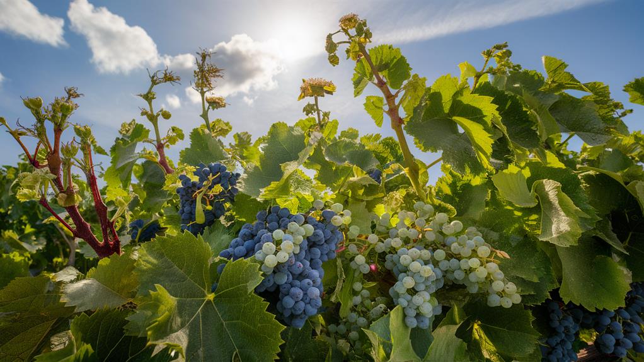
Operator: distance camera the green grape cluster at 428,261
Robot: 51.4 centimeters from the camera.
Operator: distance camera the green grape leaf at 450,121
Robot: 61.5 centimeters from the camera.
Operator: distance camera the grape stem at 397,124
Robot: 60.8 centimeters from the camera.
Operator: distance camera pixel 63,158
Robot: 54.6 centimeters from the camera.
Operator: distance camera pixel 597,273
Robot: 62.7 centimeters from the camera.
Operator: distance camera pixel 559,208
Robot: 54.2 centimeters from the camera.
